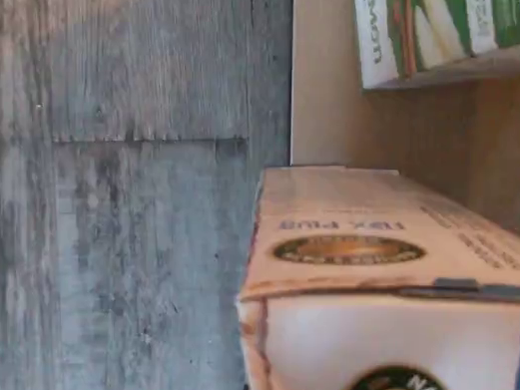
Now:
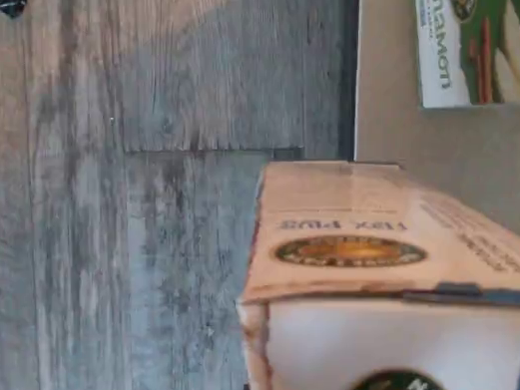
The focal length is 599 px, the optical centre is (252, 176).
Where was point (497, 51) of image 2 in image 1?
[417, 8]
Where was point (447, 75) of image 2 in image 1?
[379, 47]
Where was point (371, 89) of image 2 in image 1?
[308, 68]
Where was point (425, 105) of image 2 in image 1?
[364, 85]
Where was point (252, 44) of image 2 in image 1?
[191, 26]
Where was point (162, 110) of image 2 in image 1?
[94, 97]
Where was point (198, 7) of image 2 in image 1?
out of view
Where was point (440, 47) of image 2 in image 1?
[372, 17]
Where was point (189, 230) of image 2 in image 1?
[124, 228]
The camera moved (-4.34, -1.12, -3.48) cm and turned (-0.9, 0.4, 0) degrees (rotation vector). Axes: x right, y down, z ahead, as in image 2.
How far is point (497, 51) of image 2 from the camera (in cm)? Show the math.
Same point in image 1: (417, 8)
Lens distortion: small
Without the rotation = (417, 8) rotated by (0.9, -0.4, 0) degrees = (413, -2)
Disparity in x = 413 - 497 = -84 px
Pixels from centre = 413 - 252 = 161 px
Depth = (focal length * move right - pixels from centre * move ahead) / disparity = (599 * (-4.34) - 161 * (-3.48)) / (-84) = (-2599.66 - (-560.28)) / (-84) = -2039.38 / (-84) = 24.3 cm
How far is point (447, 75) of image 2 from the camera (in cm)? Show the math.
Same point in image 1: (379, 47)
Lens distortion: small
Without the rotation = (379, 47) rotated by (0.9, -0.4, 0) degrees = (375, 37)
Disparity in x = 375 - 447 = -72 px
Pixels from centre = 375 - 252 = 123 px
Depth = (focal length * move right - pixels from centre * move ahead) / disparity = (599 * (-4.34) - 123 * (-3.48)) / (-72) = (-2599.66 - (-428.04)) / (-72) = -2171.62 / (-72) = 30.2 cm
